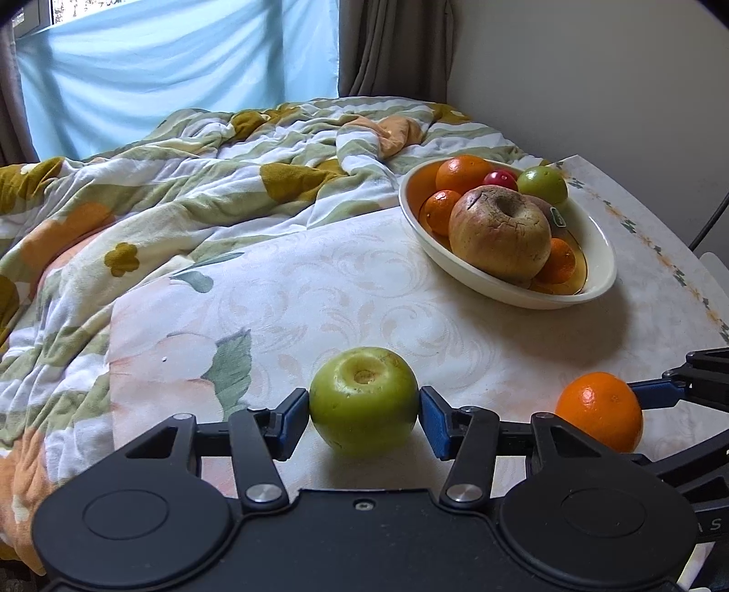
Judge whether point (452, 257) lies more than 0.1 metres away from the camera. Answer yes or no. yes
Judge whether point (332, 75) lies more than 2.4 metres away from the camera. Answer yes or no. no
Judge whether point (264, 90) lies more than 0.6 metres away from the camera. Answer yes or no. yes
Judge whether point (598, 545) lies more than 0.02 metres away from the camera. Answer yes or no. yes
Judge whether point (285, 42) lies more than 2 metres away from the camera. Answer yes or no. no
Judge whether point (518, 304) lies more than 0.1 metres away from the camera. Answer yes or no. yes
